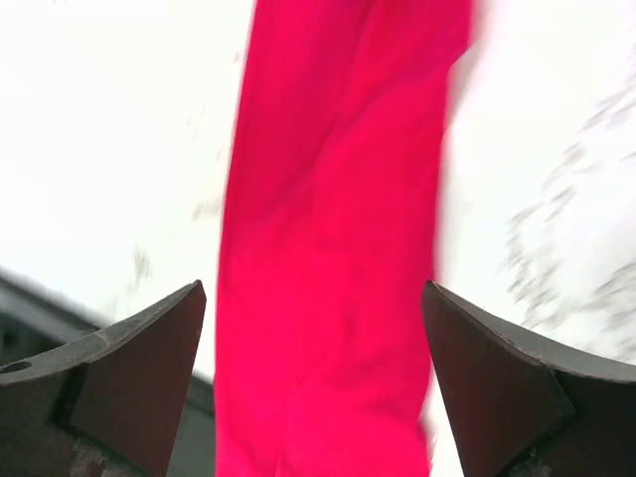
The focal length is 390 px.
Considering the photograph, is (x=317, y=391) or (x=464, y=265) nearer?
(x=464, y=265)

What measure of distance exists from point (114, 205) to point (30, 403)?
1.301 feet

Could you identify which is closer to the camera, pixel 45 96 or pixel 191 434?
pixel 191 434

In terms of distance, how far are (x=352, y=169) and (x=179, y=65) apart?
216mm

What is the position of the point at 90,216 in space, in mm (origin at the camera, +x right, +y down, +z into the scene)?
(-247, -26, 422)

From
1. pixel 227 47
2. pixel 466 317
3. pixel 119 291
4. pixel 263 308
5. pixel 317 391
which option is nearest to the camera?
pixel 466 317

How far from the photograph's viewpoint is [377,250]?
1.058 feet

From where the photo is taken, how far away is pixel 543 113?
292mm

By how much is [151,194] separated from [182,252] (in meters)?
0.071

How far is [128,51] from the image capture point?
0.413 m

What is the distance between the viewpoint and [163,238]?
392 millimetres

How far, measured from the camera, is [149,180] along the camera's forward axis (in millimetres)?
399

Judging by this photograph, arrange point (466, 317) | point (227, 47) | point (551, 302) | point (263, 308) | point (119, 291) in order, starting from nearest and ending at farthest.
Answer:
point (466, 317) → point (551, 302) → point (263, 308) → point (227, 47) → point (119, 291)

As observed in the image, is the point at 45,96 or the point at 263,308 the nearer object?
the point at 263,308

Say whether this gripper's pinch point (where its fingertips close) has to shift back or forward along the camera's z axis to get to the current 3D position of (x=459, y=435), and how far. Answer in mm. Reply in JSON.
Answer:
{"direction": "back", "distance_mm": 36}

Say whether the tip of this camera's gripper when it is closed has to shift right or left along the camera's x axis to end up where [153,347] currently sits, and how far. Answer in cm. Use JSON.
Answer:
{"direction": "left", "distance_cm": 4.2}

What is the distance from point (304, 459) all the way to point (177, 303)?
27.3 centimetres

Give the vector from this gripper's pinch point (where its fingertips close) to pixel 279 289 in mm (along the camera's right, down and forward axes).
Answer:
(-31, 24, 198)

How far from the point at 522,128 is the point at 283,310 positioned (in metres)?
0.244

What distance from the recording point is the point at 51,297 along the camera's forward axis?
0.437m

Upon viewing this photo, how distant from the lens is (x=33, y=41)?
1.495ft

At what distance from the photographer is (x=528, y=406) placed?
0.076m

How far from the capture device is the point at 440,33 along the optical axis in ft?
1.026

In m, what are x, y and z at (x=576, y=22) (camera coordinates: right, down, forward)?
(0.194, -0.162, 0.287)

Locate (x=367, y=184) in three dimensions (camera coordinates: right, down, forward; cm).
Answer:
(4.3, -4.6, 32.6)

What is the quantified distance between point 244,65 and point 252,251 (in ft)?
0.586

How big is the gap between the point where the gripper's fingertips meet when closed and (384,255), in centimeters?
18.1
